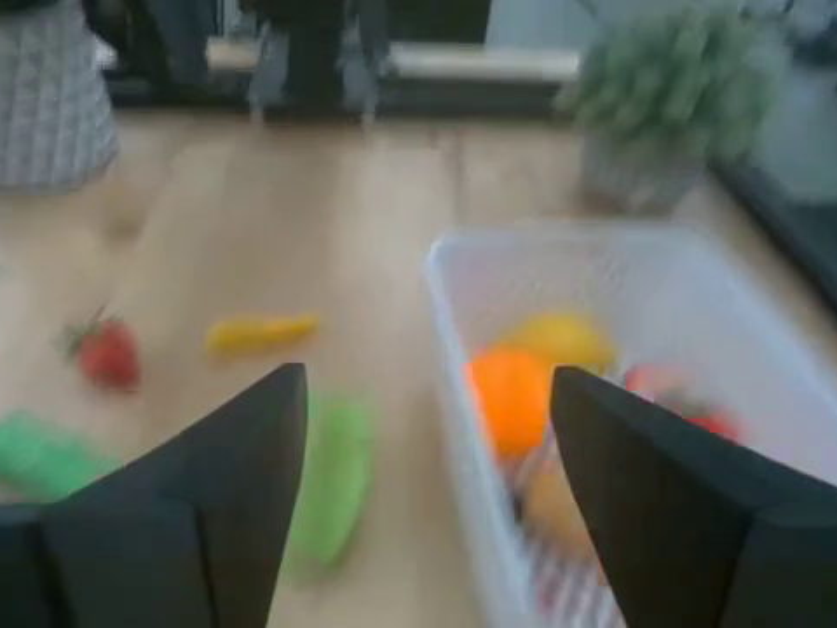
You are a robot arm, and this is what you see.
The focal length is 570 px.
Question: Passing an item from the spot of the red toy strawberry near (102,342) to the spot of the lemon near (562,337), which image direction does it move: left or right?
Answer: right

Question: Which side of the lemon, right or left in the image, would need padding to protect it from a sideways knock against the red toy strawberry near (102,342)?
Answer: left

